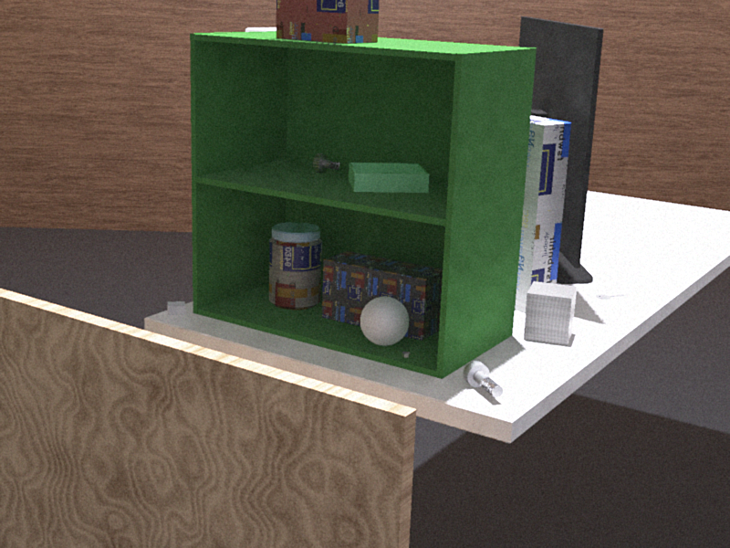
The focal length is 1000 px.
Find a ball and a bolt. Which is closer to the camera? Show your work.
Ball: at (384, 321), depth ≈ 133.4 cm
Bolt: at (325, 164), depth ≈ 149.1 cm
Compare the depths: 133.4 < 149.1
Closer to the camera: ball
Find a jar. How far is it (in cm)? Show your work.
Position in the image: (295, 266)
Opposite edges: (295, 222), (295, 309)
Apparent size = 309 − 222 = 87 px
Actual size ≈ 13.0 cm
Depth = focal length × actual size / apparent size = 1000 × 13.0 / 87 = 149.4 cm
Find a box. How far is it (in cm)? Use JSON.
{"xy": [381, 279], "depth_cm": 140.8}
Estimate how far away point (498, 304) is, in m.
1.395
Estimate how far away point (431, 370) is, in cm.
129.1
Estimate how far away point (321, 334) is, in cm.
140.5
